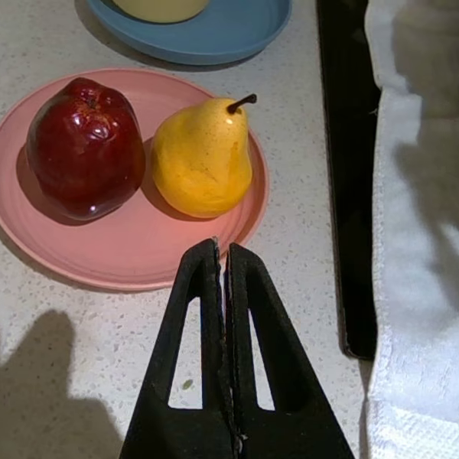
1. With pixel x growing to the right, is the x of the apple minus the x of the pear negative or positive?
negative
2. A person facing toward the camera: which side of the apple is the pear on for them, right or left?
left
